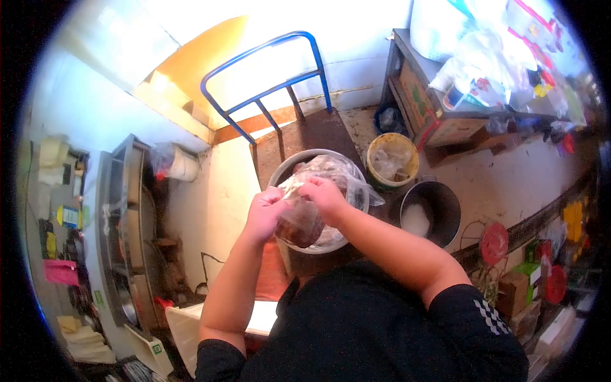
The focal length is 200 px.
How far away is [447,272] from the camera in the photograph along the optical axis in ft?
0.837

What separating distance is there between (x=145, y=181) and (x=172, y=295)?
105.9 cm

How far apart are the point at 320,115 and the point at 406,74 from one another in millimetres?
634

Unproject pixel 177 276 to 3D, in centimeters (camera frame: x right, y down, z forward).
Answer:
(-128.0, 80.1, 134.4)

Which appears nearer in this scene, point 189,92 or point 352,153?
point 352,153

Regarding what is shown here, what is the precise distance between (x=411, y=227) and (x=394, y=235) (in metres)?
1.175

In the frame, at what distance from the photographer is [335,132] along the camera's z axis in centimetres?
124.2

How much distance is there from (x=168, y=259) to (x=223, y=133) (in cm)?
135.7

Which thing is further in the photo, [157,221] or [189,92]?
[189,92]

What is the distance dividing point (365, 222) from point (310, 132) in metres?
1.025

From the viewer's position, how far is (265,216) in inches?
13.51

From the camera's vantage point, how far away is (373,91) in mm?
1326

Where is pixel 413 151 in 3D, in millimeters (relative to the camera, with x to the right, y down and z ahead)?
(562, -221, 1015)

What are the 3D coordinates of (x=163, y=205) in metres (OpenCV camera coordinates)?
(-1.473, 0.150, 1.470)

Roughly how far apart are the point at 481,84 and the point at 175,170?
2.117m

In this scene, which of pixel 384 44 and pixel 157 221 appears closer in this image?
pixel 384 44

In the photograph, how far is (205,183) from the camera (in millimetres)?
1597

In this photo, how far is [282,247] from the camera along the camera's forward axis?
43.99 inches

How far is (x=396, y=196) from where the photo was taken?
4.254 ft

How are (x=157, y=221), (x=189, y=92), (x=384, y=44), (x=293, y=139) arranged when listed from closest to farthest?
(x=384, y=44)
(x=293, y=139)
(x=157, y=221)
(x=189, y=92)

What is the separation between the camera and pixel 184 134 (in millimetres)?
1371

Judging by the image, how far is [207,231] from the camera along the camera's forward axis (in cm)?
154.8

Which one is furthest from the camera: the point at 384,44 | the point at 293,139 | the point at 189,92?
the point at 189,92
